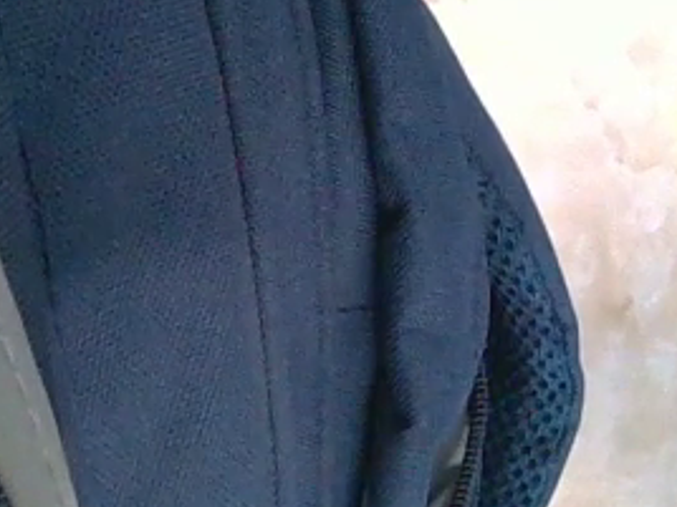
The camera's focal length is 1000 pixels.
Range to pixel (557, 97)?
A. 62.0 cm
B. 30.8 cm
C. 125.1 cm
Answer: B.
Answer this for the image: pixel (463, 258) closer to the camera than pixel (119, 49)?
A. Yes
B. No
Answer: B.
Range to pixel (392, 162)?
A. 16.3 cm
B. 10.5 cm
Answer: A.
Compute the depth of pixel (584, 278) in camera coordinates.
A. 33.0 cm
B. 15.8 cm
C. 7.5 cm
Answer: A.
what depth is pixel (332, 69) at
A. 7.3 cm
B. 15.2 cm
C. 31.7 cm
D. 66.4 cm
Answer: B.
